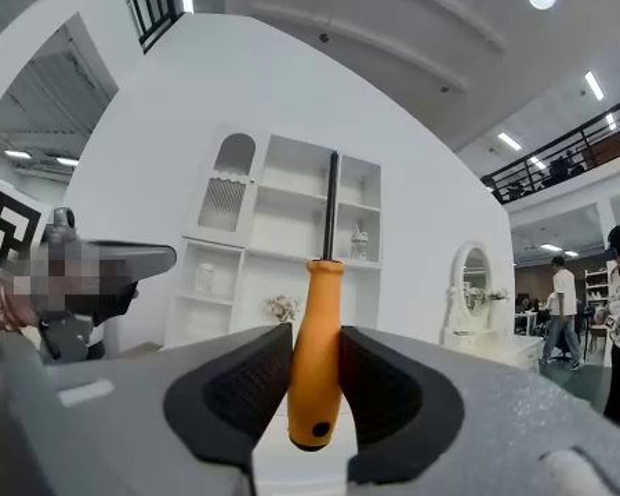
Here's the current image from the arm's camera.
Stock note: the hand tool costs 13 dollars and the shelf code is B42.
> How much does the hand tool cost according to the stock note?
13 dollars
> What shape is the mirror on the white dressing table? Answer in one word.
Oval
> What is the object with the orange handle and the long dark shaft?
It is a screwdriver.
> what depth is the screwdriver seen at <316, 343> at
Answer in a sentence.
Along the camera's viewing axis, the screwdriver seen at <316, 343> is 10.6 cm out.
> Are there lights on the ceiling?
Yes, there are.
